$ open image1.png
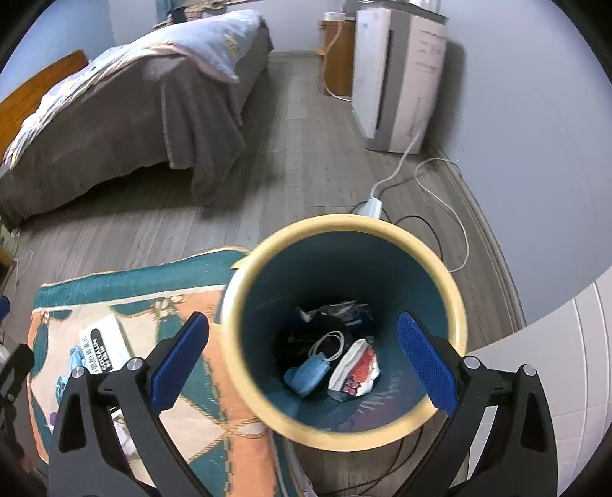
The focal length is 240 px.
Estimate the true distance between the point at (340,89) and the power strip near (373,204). 40.4 inches
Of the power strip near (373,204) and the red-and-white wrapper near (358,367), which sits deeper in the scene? the power strip
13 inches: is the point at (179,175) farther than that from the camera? yes
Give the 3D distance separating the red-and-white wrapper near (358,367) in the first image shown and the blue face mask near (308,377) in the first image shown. 3.3 inches
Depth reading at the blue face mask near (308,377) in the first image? 13.5 inches
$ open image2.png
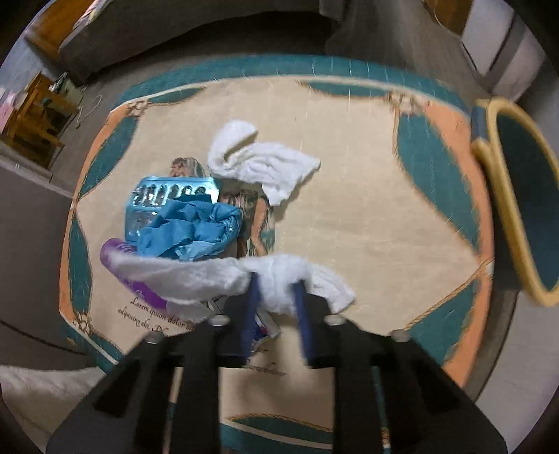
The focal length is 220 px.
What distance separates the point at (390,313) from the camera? 5.0 inches
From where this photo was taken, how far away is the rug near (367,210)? 5.8 inches
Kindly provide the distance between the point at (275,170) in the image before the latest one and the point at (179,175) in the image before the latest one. 14.9 inches
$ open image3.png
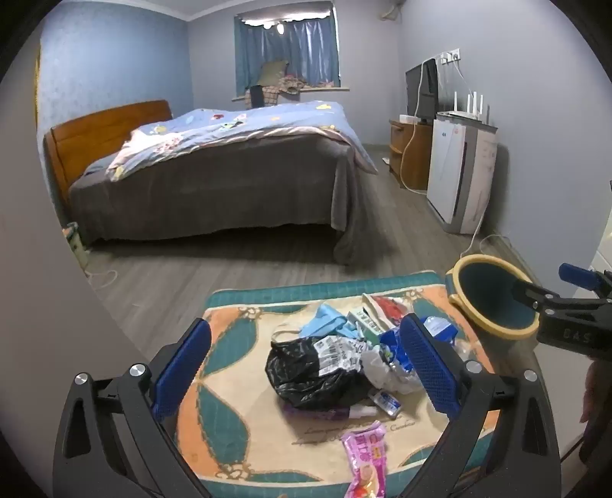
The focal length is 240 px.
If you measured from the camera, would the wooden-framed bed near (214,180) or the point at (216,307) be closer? the point at (216,307)
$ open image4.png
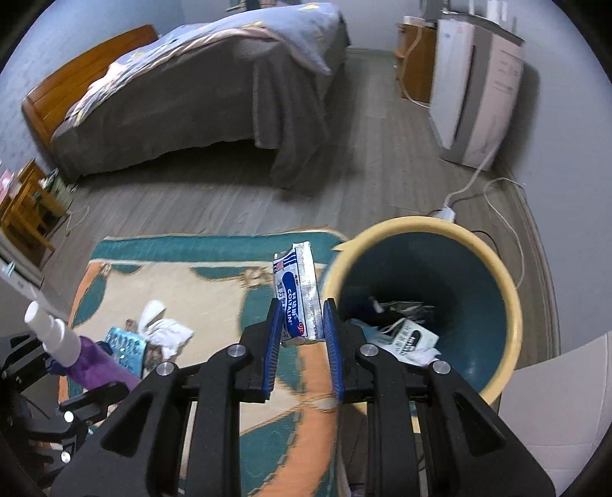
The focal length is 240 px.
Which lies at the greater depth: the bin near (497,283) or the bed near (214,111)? the bed
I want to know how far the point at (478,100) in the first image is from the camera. 17.4 inches
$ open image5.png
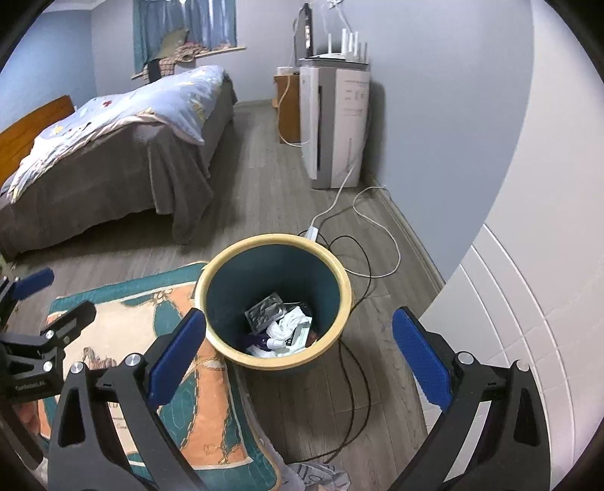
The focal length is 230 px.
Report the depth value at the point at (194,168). 31.4 inches
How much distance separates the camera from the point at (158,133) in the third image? 64.3 inches
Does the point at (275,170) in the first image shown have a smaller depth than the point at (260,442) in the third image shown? no
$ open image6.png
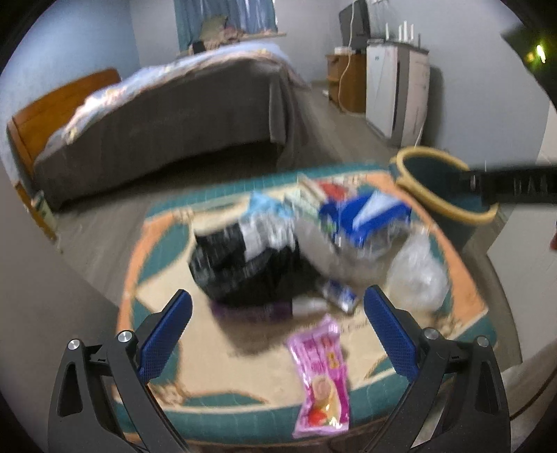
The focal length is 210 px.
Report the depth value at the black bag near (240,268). 7.8 inches
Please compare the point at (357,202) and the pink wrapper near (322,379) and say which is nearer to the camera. the pink wrapper near (322,379)
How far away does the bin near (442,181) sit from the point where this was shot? 17.1 inches
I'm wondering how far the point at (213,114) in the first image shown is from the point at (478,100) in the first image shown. 31.2 inches
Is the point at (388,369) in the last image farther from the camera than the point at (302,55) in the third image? no
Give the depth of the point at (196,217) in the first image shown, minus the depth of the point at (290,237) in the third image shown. -18.2 inches
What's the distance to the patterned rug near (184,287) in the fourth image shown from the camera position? 11.8 inches
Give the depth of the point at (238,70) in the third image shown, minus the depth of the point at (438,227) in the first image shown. 75.3 inches
